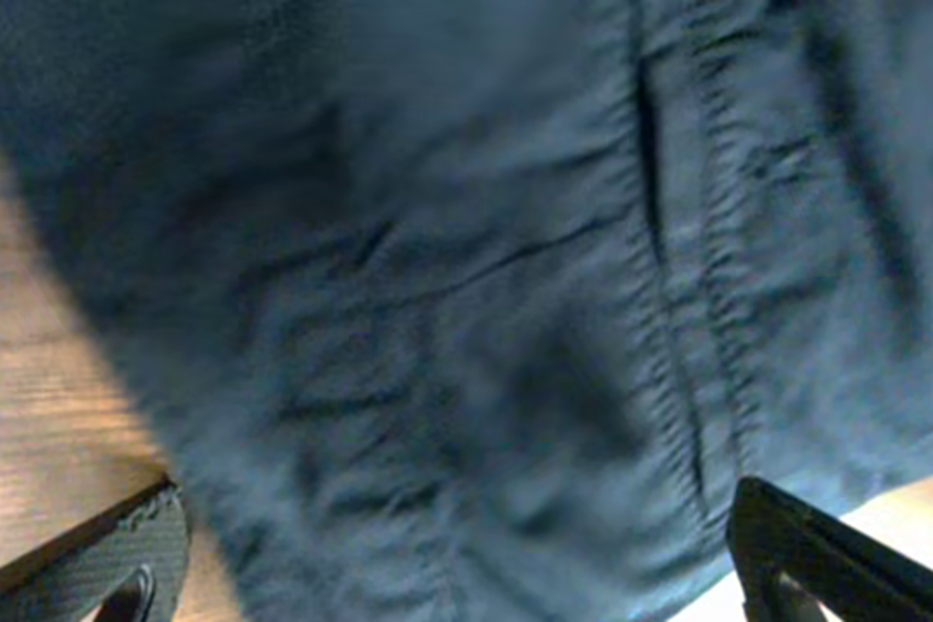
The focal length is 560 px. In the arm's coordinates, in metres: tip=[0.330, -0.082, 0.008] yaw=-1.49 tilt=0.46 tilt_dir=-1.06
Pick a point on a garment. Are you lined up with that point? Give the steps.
Garment: pixel (522, 265)
Where the gripper would land: (406, 440)
Gap right in the image ~ 0.027 m
Gap up in the image ~ 0.035 m
Image right, in the arm's axes = (cos(yaw), sin(yaw)) = (cos(-1.49), sin(-1.49)) = (0.081, -0.997)
Image up, in the arm's axes = (-sin(yaw), cos(yaw)) = (0.997, 0.081)
Move = gap right * image right + gap up * image up = 0.027 * (0.081, -0.997) + 0.035 * (0.997, 0.081) = (0.037, -0.024) m
Target = tip + move = (0.330, -0.082) + (0.037, -0.024) = (0.367, -0.106) m
Distance to move = sqrt(0.037**2 + (-0.024)**2) = 0.044 m
Lined up (within 0.02 m)? 0.044 >= 0.02, so no
